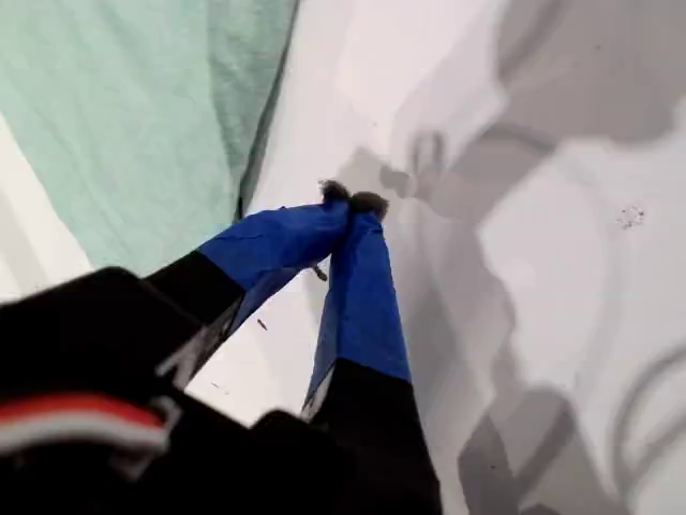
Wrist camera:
The point at (683, 278) is how far from the point at (684, 300)? I need it in centimeters.
Answer: About 0.6 centimeters
Estimate the distance from the camera to the point at (684, 300). I need it in centimeters.
Answer: About 12.7 centimeters
In this image, is the point at (684, 441) over 7 centimeters away from the camera?
Answer: Yes
Estimate depth: the point at (683, 278). I need it in centimeters.
Answer: About 12.6 centimeters
